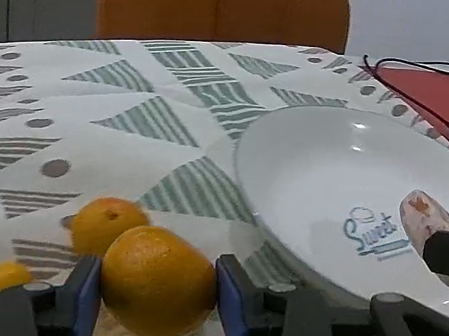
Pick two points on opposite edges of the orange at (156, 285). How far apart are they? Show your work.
Physical span ≈ 3.4 cm
Endpoints: (107, 252), (205, 318)
Apparent span = sqrt((205 - 107)^2 + (318 - 252)^2) = 118 px
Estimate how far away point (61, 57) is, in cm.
45.3
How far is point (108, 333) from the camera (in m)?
0.20
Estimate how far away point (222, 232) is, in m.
0.28
